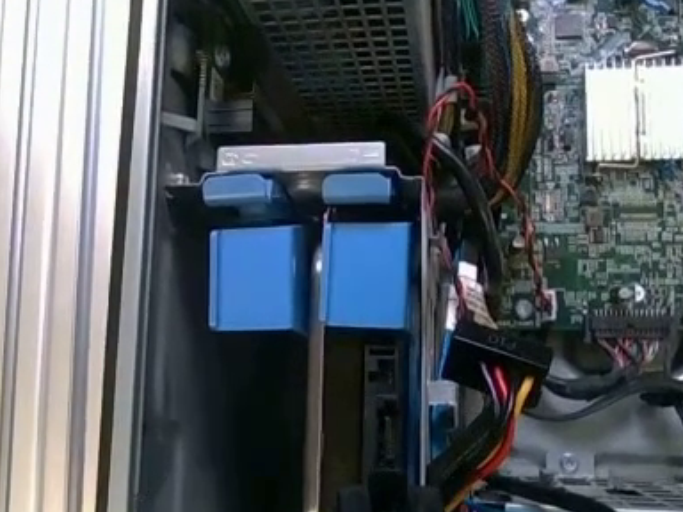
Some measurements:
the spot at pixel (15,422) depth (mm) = 350
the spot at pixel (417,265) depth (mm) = 176
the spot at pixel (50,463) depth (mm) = 343
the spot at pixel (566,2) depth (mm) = 324
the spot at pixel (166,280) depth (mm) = 186
